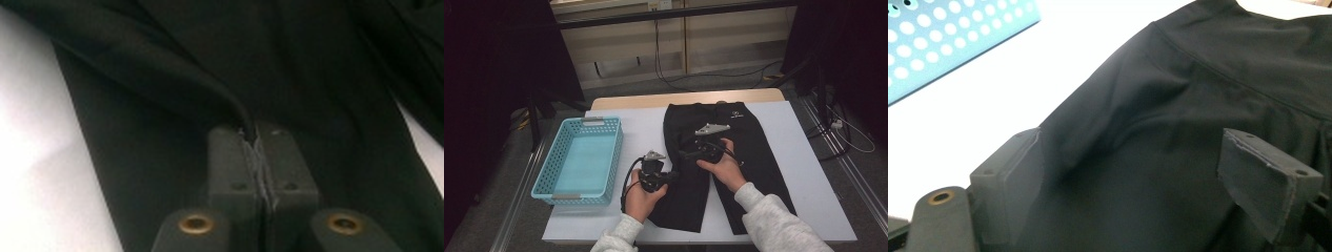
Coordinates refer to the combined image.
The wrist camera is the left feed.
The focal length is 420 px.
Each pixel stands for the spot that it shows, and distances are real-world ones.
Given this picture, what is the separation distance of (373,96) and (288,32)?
49 mm

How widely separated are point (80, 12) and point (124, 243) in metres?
0.084

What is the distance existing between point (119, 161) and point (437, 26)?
0.194 m

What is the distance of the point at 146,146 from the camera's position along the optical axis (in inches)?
5.43

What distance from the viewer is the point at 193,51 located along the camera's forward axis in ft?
0.552

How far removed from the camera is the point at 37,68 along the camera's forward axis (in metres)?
0.147

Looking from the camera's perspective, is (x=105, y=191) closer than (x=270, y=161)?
No

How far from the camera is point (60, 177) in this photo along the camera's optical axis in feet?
0.434

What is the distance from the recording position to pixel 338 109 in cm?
18.3

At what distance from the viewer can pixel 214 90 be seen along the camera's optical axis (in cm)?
12.9

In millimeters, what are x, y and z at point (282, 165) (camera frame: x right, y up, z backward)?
(12, -8, -88)

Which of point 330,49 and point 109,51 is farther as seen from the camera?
point 330,49

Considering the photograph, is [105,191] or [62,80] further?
[62,80]

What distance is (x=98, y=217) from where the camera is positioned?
0.128 m

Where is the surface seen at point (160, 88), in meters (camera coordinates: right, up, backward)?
(-0.021, 0.013, -0.143)

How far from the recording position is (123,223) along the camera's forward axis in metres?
0.121

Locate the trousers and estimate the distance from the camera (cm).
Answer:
(183, 24), 17.2 cm

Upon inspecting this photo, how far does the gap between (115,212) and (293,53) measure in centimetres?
10.7
